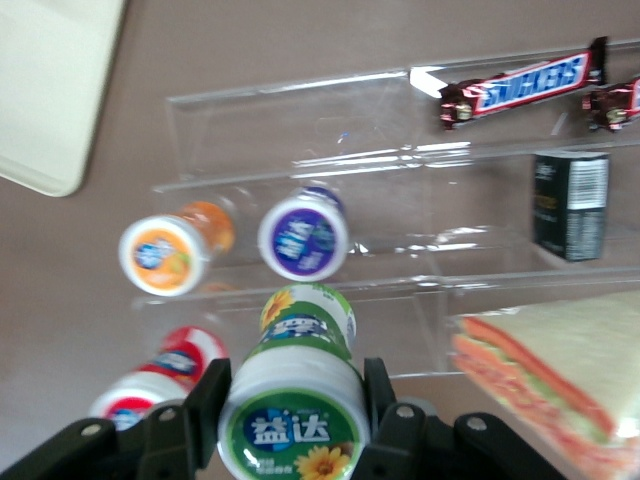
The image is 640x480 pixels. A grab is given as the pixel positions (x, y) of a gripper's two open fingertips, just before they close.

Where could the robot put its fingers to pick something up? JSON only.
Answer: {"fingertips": [[149, 203], [208, 292]]}

